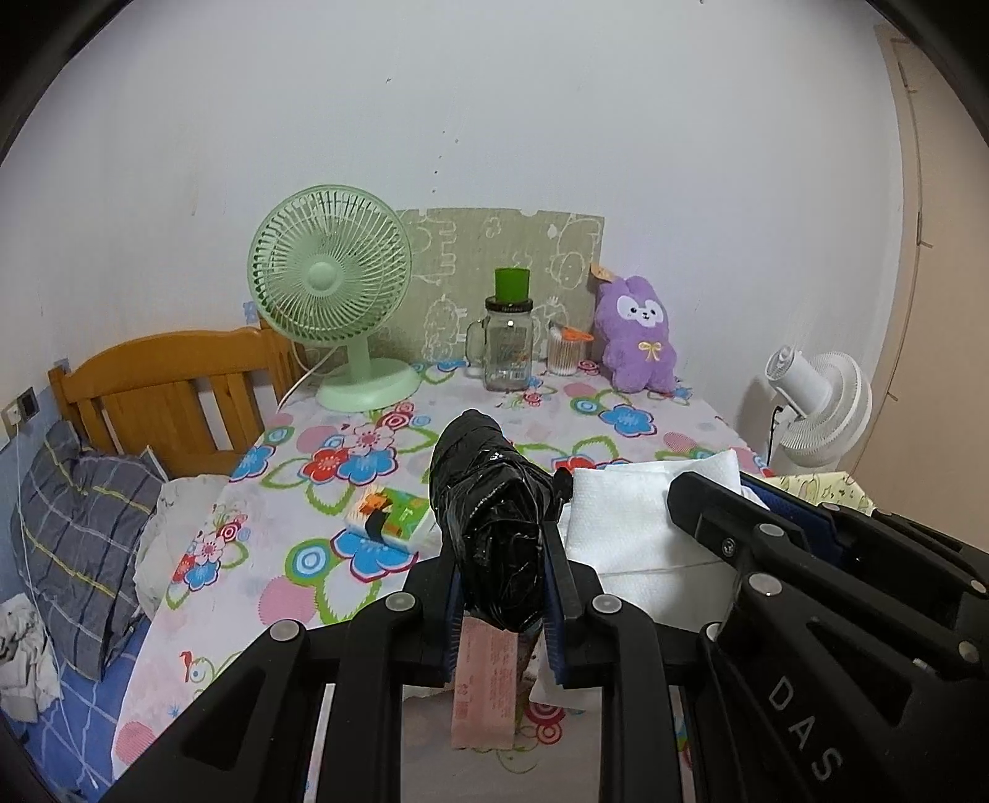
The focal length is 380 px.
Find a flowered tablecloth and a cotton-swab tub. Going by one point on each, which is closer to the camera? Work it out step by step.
Flowered tablecloth: at (625, 425), depth ~ 51.6 cm
Cotton-swab tub: at (566, 352), depth ~ 63.6 cm
Comparison: 51.6 < 63.6
Closer to the camera: flowered tablecloth
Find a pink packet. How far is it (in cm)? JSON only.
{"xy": [486, 691], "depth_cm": 19.9}
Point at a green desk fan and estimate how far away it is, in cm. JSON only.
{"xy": [334, 296], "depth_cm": 40.8}
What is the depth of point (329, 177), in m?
0.50
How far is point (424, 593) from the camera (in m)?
0.08
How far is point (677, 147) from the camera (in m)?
0.51
